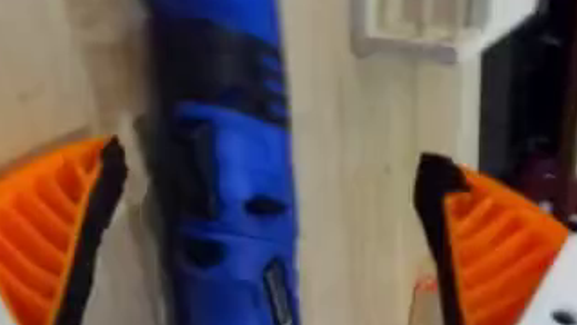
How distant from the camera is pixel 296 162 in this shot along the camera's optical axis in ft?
0.993

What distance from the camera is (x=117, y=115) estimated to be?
8.22 inches

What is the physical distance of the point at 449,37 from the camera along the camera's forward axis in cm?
29.6

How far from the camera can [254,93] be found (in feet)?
0.678

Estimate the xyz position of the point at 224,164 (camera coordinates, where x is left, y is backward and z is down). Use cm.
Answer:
(2.0, -20.9, 0.0)

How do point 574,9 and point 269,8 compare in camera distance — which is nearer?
point 269,8

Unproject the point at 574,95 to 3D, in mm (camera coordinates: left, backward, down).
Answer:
(-511, -1212, -122)

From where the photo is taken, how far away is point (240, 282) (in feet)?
0.728

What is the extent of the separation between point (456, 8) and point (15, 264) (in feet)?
0.735

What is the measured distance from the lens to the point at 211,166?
0.685 feet

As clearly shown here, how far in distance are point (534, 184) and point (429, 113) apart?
3.270 metres

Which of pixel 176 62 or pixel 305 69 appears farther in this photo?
pixel 305 69

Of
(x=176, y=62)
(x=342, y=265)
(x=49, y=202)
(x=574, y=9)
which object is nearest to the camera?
(x=49, y=202)

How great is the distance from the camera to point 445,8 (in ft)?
0.998

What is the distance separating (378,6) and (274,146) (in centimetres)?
12.1

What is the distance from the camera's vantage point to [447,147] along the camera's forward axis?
0.449 m

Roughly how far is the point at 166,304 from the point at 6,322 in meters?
0.117

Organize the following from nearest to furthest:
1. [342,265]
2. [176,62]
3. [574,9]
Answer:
[176,62], [342,265], [574,9]

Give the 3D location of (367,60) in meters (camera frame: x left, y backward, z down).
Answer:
(-0.039, -0.334, -0.051)

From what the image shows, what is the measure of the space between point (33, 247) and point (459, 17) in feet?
0.714

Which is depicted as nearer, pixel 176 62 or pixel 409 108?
pixel 176 62

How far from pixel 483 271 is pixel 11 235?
0.386 feet

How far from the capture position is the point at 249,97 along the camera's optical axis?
8.10 inches
